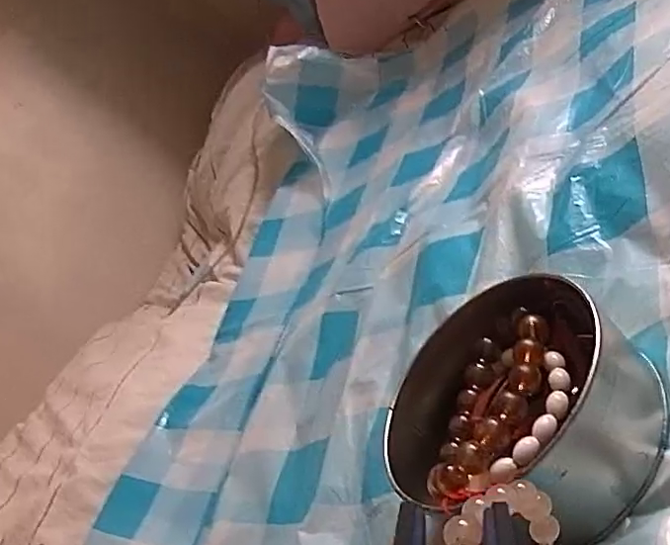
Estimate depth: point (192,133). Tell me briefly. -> 114.7 cm.
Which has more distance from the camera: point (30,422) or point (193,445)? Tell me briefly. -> Point (30,422) is deeper.
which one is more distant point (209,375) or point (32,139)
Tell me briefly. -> Point (32,139) is farther.
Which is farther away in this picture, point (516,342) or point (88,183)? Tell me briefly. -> It would be point (88,183).
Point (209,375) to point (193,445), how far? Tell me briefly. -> Around 9.2 cm, point to point.
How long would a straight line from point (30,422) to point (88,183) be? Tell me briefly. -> Around 47.4 cm, point to point.
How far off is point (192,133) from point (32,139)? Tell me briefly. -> Looks like 31.5 cm.
